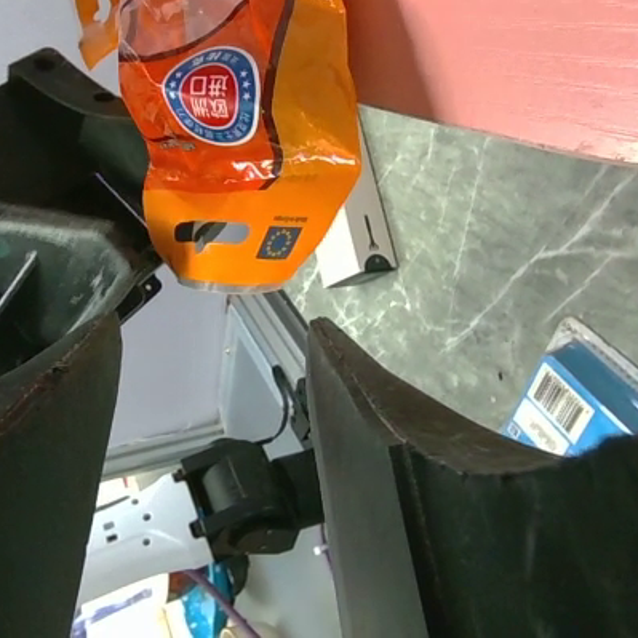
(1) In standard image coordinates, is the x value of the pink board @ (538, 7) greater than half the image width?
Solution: yes
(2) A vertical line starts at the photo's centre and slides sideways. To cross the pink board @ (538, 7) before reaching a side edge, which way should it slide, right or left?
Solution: right
